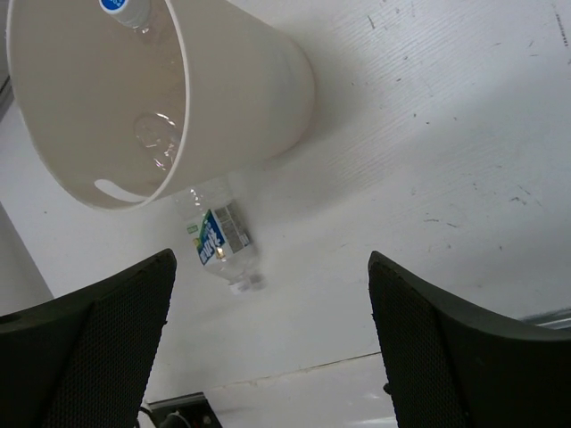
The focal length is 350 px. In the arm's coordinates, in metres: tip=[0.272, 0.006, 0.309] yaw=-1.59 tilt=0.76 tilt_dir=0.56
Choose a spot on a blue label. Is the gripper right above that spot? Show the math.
Blue label: at (211, 238)
Going straight down, the gripper lands at: (398, 172)
Gap right in the image ≈ -0.230 m
Gap up in the image ≈ -0.099 m
Image right, in the arm's axes = (cos(yaw), sin(yaw)) = (cos(-1.59), sin(-1.59)) = (-0.019, -1.000)
Image up, in the arm's axes = (-sin(yaw), cos(yaw)) = (1.000, -0.019)
Move = gap right · image right + gap up · image up = -0.230 · (-0.019, -1.000) + (-0.099) · (1.000, -0.019) = (-0.095, 0.232) m
Target = tip + move = (0.272, 0.006) + (-0.095, 0.232) = (0.177, 0.238) m
Distance to move = √((-0.095)² + 0.232²) = 0.251 m
Lined up (within 0.02 m)? 0.251 ≥ 0.02, so no
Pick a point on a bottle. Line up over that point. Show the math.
Bottle: at (207, 207)
Going straight down, the gripper lands at: (398, 172)
Gap right in the image ≈ -0.243 m
Gap up in the image ≈ -0.060 m
Image right, in the arm's axes = (cos(yaw), sin(yaw)) = (cos(-1.59), sin(-1.59)) = (-0.019, -1.000)
Image up, in the arm's axes = (-sin(yaw), cos(yaw)) = (1.000, -0.019)
Move = gap right · image right + gap up · image up = -0.243 · (-0.019, -1.000) + (-0.060) · (1.000, -0.019) = (-0.055, 0.244) m
Target = tip + move = (0.272, 0.006) + (-0.055, 0.244) = (0.217, 0.250) m
Distance to move = √((-0.055)² + 0.244²) = 0.250 m
Already lined up (within 0.02 m)? 0.250 ≥ 0.02, so no
